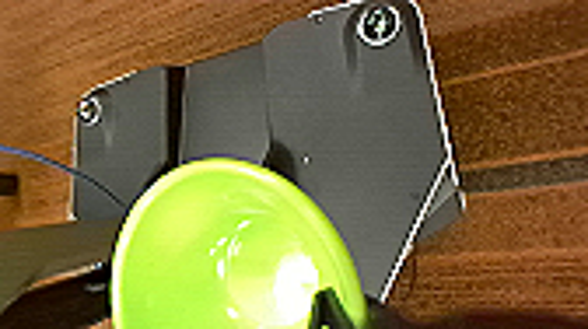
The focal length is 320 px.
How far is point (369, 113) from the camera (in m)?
0.418
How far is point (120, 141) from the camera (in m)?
0.579
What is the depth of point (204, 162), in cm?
13.3
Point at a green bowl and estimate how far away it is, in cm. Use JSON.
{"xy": [232, 250], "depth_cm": 16.0}
